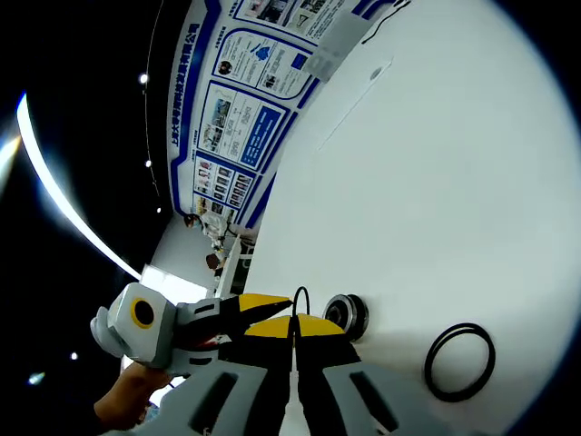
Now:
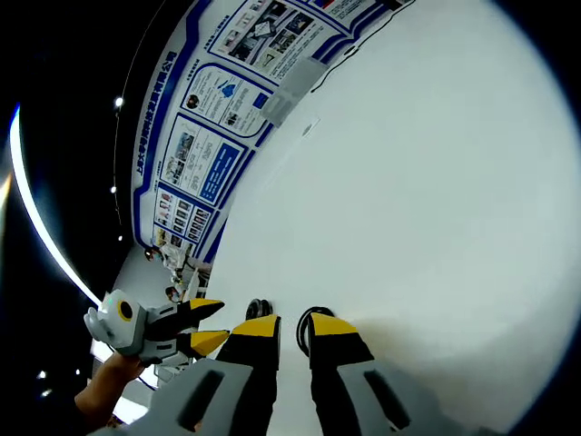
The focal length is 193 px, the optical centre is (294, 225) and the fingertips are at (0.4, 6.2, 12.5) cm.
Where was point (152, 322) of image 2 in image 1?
[185, 323]
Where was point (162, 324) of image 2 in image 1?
[198, 329]
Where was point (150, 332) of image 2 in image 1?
[180, 339]
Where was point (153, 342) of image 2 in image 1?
[185, 353]
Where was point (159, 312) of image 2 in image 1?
[194, 309]
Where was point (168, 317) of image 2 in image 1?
[207, 318]
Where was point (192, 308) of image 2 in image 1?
[241, 309]
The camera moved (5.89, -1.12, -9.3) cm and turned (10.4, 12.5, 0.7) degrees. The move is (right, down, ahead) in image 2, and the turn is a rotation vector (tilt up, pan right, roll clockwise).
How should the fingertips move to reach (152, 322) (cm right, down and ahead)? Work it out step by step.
In image 1: (185, 323)
Lens distortion: too large to triangulate
Depth by eye: about 18.9 cm
Right of the camera: about -19.8 cm
Down from the camera: about 13.6 cm
Offset = (right, down, depth) - fingertips = (-19.8, 13.6, 18.9) - (0.4, 6.2, 12.5) = (-20.2, 7.4, 6.4) cm
Is that point where the fingertips would close? no
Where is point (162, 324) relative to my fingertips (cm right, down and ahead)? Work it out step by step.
In image 1: (198, 329)
Lens distortion: too large to triangulate
Depth by eye: about 19.5 cm
Right of the camera: about -18.3 cm
Down from the camera: about 13.9 cm
Offset = (right, down, depth) - fingertips = (-18.3, 13.9, 19.5) - (0.4, 6.2, 12.5) = (-18.7, 7.7, 7.0) cm
Is that point where the fingertips would close? no
